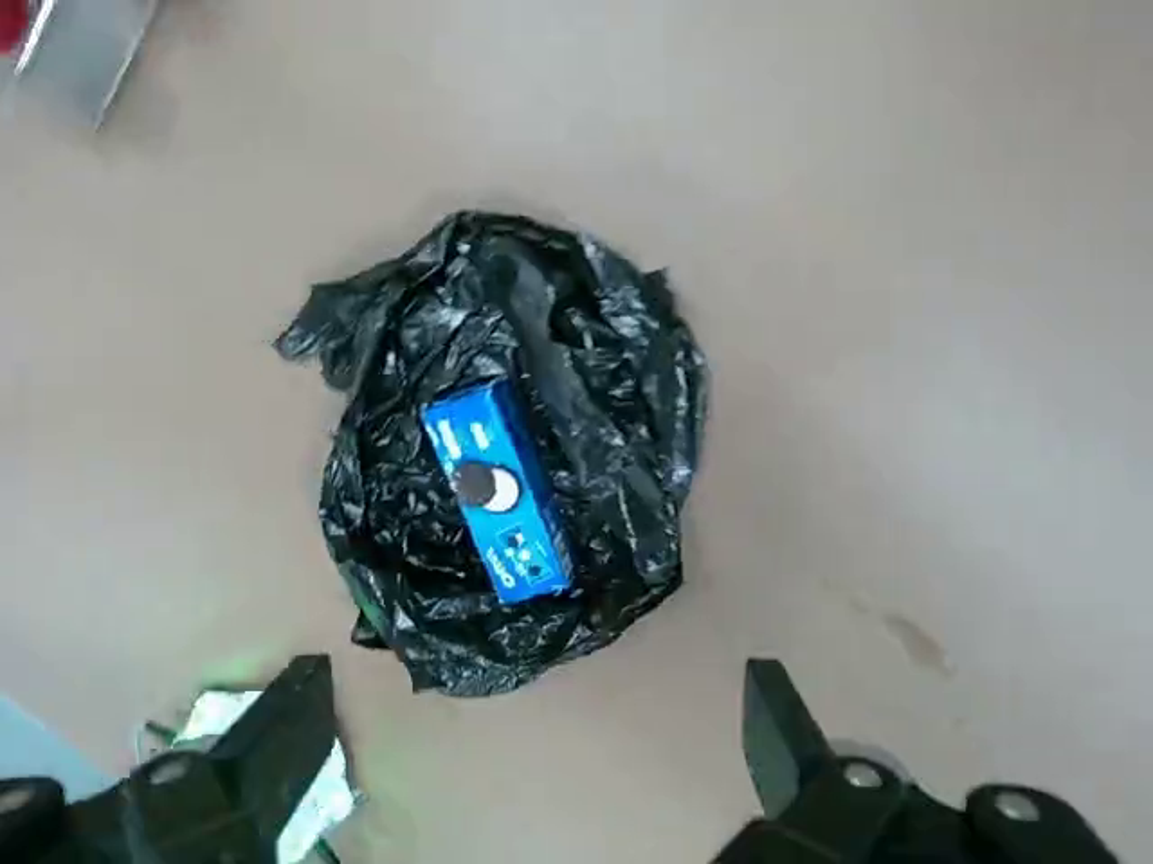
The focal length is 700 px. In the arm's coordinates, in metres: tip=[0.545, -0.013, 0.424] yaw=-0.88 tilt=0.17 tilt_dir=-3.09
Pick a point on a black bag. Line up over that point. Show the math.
Black bag: at (523, 301)
Going straight down, the gripper lands at: (625, 388)
Error right in the picture ~ -0.072 m
Error up in the picture ~ 0.058 m
Picture right, in the arm's axes = (cos(yaw), sin(yaw)) = (cos(-0.88), sin(-0.88)) = (0.637, -0.771)
Picture up, in the arm's axes = (-sin(yaw), cos(yaw)) = (0.771, 0.637)
Move = error right * picture right + error up * picture up = -0.072 * (0.637, -0.771) + 0.058 * (0.771, 0.637) = (-0.001, 0.092) m
Target = tip + move = (0.545, -0.013) + (-0.001, 0.092) = (0.544, 0.079) m
Length of the move = sqrt((-0.001)**2 + 0.092**2) = 0.092 m
Lined up before moving (within 0.02 m)? 0.092 >= 0.02, so no
